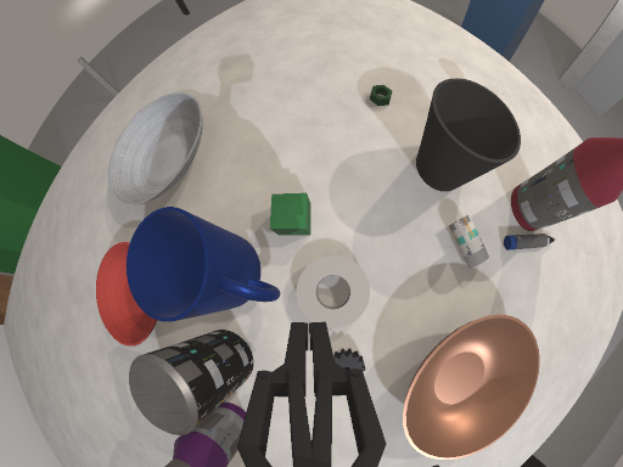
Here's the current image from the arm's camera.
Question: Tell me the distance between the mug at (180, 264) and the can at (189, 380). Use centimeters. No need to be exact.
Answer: 13 cm

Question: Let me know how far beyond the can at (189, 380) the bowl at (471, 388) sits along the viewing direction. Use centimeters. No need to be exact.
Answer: 7 cm

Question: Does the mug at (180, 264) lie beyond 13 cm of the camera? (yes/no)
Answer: yes

